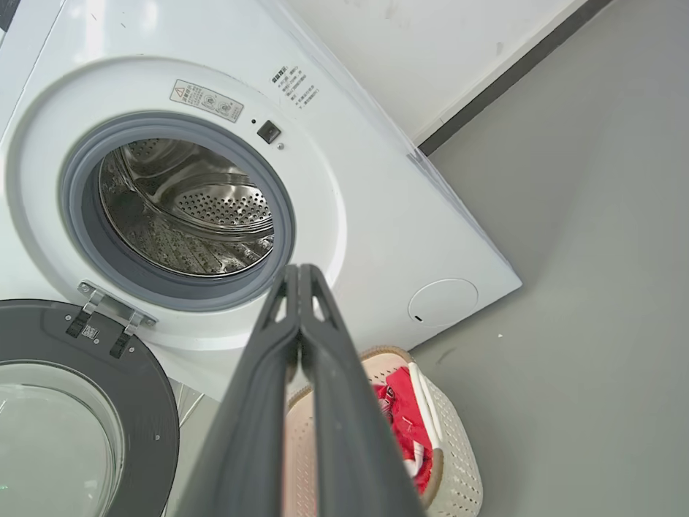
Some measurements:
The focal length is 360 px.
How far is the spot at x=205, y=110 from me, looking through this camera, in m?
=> 0.408
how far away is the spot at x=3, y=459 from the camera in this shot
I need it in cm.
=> 42.0
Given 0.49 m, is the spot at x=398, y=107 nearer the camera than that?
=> no
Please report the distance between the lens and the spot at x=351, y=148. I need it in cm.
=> 43.6
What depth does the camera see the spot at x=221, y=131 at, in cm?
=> 42.8
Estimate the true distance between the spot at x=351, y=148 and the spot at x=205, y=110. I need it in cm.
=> 18.0
